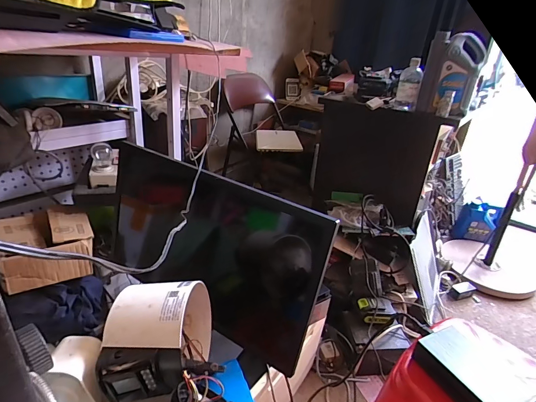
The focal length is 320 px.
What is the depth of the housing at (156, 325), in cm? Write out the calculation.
Edges: (105, 322), (212, 322)
Actual size ≈ 15.4 cm
Size in pixels = 212 - 105 = 107 px
Distance = focal length * actual size / size in pixels = 320 * 15.4 / 107 = 46.1 cm
